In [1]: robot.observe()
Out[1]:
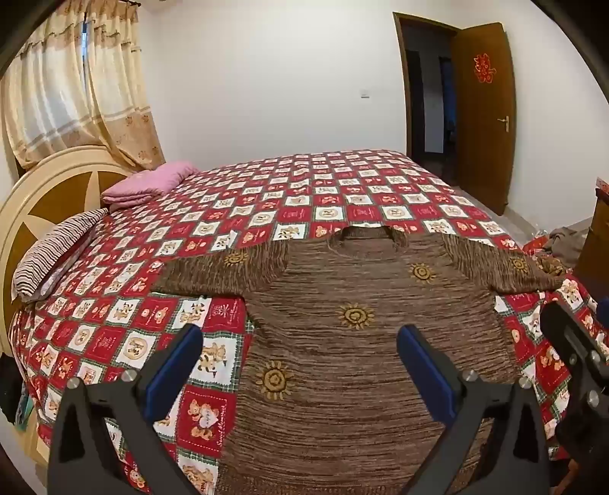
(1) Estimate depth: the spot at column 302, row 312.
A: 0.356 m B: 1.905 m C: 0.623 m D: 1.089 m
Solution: A: 0.356 m
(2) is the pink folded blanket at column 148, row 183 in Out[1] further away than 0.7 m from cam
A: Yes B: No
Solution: A: Yes
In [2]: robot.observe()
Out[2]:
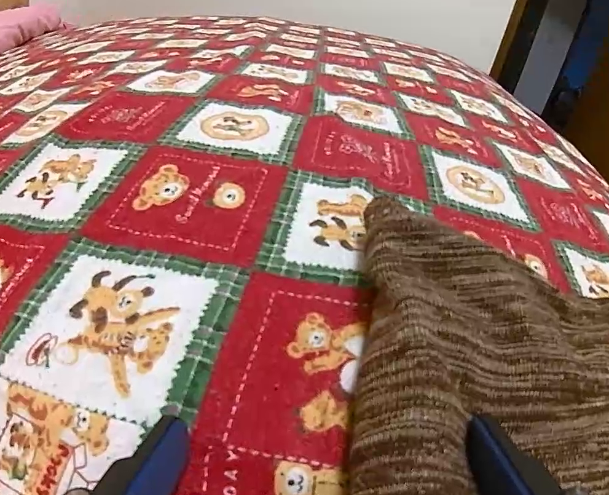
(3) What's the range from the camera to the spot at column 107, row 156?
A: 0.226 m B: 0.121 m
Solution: A: 0.226 m
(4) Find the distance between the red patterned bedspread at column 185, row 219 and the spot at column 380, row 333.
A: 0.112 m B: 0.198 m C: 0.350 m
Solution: A: 0.112 m
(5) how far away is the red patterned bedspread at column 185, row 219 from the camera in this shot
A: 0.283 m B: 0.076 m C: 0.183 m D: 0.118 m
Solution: C: 0.183 m
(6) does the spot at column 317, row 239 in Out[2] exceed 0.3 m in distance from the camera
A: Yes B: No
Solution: B: No
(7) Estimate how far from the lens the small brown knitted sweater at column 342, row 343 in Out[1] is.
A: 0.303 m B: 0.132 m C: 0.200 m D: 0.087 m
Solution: A: 0.303 m
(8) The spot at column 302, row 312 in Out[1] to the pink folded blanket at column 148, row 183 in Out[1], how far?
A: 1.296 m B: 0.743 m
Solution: A: 1.296 m
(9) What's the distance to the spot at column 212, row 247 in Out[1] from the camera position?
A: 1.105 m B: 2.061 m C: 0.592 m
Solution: C: 0.592 m
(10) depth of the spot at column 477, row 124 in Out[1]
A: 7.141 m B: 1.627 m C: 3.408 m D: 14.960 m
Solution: B: 1.627 m
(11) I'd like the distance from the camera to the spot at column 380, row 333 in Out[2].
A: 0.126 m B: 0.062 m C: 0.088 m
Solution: A: 0.126 m
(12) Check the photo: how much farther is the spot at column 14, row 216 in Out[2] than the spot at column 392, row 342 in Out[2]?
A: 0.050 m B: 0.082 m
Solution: A: 0.050 m
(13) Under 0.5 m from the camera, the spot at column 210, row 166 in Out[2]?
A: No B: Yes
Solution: B: Yes
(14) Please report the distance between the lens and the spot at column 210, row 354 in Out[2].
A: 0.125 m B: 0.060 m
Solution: A: 0.125 m
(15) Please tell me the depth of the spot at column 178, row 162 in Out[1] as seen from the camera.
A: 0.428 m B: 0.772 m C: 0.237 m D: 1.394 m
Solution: D: 1.394 m
